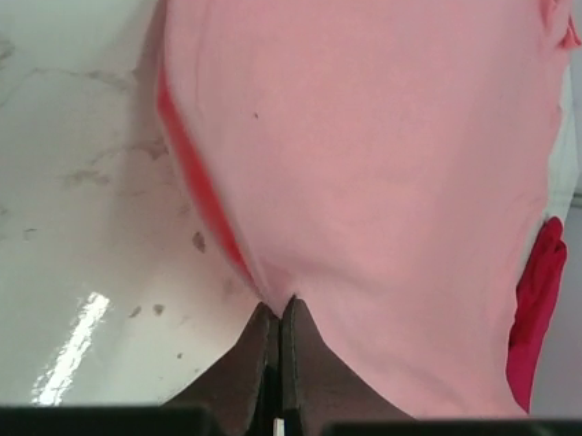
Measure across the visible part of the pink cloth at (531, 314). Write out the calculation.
Physical span ≈ 25.3 cm
Edges: (512, 392), (556, 218)
Span in the image = √((556 - 512)² + (392 - 218)²) = 179 px
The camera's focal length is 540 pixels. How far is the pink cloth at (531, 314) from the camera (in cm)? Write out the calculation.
Depth = focal length × physical span / span in the image = 540 × 25.3 / 179 = 76.3 cm
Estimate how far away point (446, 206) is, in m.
0.461
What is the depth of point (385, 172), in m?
0.358
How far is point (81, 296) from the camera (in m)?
0.189
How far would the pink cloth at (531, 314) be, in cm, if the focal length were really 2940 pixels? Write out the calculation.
Depth = focal length × physical span / span in the image = 2940 × 25.3 / 179 = 415.5 cm
